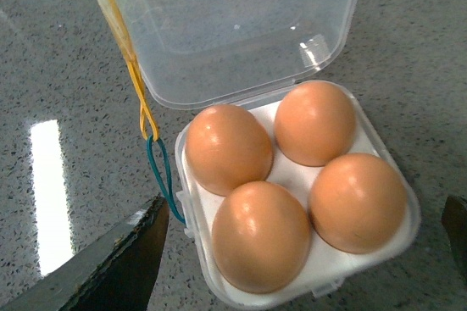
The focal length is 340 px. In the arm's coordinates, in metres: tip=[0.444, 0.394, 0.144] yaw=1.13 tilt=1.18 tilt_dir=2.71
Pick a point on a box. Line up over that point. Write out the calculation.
Box: pixel (281, 293)
Spot straight below the gripper: (293, 246)
Error right in the picture: about -0.004 m
Error up in the picture: about -0.012 m
Picture right, in the arm's axes = (cos(yaw), sin(yaw)) = (cos(1.13), sin(1.13)) = (0.427, 0.904)
Picture up, in the arm's axes = (-sin(yaw), cos(yaw)) = (-0.904, 0.427)
Move = error right * picture right + error up * picture up = -0.004 * (0.427, 0.904) + (-0.012) * (-0.904, 0.427) = (0.009, -0.009) m
New position = tip + move = (0.444, 0.394) + (0.009, -0.009) = (0.453, 0.385) m
Length of the move = sqrt(0.009^2 + (-0.009)^2) = 0.013 m
Lined up to begin with (within 0.02 m)? 0.013 < 0.02, so yes
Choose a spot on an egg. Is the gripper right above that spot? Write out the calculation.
Egg: pixel (259, 235)
Spot straight below the gripper: (293, 246)
Error right in the picture: about -0.012 m
Error up in the picture: about 0.003 m
Picture right, in the arm's axes = (cos(yaw), sin(yaw)) = (cos(1.13), sin(1.13)) = (0.427, 0.904)
Picture up, in the arm's axes = (-sin(yaw), cos(yaw)) = (-0.904, 0.427)
Move = error right * picture right + error up * picture up = -0.012 * (0.427, 0.904) + 0.003 * (-0.904, 0.427) = (-0.008, -0.010) m
New position = tip + move = (0.444, 0.394) + (-0.008, -0.010) = (0.436, 0.384) m
Length of the move = sqrt((-0.008)^2 + (-0.010)^2) = 0.013 m
Lined up (within 0.02 m)? 0.013 < 0.02, so yes
